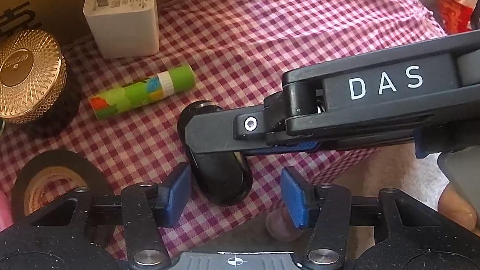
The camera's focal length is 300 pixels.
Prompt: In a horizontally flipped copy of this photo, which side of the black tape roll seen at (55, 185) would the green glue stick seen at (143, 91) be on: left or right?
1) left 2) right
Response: 1) left

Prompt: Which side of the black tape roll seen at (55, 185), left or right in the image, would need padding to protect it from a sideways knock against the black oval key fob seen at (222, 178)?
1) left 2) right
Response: 2) right

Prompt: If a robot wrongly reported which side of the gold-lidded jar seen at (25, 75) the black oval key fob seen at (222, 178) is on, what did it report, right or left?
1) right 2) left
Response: 2) left

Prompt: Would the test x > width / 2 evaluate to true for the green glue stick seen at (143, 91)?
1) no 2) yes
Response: 1) no

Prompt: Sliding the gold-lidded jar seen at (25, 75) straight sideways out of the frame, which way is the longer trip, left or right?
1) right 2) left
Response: 1) right

